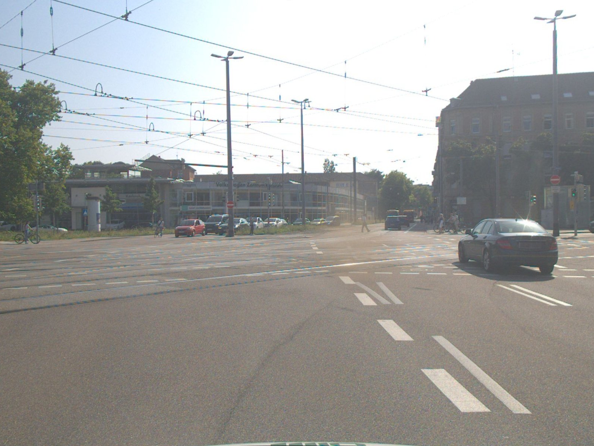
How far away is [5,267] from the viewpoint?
19636mm

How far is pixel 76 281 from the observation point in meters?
14.5

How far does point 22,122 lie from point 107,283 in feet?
198

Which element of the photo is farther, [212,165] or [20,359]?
[212,165]

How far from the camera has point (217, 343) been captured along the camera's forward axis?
293 inches

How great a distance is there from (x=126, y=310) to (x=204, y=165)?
38.8 metres

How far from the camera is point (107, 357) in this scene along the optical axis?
661 centimetres

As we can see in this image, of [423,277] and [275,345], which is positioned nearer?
[275,345]

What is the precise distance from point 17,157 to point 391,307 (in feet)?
216

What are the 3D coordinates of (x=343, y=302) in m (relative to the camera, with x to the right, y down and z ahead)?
(0.85, 1.37, 10.91)

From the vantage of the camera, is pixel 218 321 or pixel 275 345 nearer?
pixel 275 345

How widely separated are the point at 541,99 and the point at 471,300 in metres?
76.9

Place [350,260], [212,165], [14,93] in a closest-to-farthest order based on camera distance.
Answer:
[350,260], [212,165], [14,93]

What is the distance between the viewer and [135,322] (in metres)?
8.81

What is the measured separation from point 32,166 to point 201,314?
61.0 metres

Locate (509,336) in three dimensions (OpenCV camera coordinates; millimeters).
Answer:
(2830, 1441, 8055)

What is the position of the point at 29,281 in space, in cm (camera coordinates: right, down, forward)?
(-651, 137, 1450)

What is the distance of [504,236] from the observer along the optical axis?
15733 mm

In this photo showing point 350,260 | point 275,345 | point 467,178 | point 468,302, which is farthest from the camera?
point 467,178

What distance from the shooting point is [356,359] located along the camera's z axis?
674 cm

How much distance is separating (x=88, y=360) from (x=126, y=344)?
2.99ft

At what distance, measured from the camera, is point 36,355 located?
6.70m

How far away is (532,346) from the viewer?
750cm
